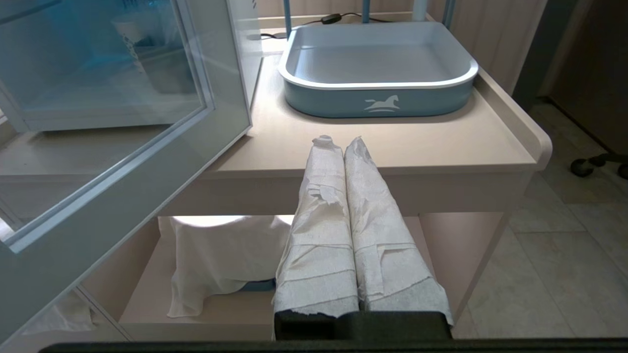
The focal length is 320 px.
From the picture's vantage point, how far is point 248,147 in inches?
19.35

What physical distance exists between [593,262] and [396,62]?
1293 mm

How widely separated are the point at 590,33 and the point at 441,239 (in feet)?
6.40

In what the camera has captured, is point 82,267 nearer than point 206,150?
Yes

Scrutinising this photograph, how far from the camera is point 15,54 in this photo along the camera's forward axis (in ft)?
1.63

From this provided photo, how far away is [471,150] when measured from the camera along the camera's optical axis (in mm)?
462

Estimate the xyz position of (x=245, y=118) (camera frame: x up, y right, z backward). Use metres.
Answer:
(0.089, -0.104, -0.494)

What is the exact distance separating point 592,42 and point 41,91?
8.361ft

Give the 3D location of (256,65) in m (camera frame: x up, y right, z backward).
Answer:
(0.219, -0.114, -0.637)

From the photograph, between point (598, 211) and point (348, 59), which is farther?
point (598, 211)

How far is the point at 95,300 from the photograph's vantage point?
741 millimetres

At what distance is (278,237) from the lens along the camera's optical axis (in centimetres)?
71.6

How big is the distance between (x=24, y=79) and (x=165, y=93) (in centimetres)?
21.8

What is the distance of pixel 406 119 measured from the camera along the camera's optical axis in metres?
0.53

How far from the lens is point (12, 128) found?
0.54m

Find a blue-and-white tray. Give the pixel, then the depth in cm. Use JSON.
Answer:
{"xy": [376, 72], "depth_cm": 68.9}

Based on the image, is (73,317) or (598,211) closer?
(73,317)

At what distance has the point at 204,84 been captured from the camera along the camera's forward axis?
403 millimetres

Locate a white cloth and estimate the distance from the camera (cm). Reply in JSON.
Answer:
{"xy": [219, 264], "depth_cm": 76.8}
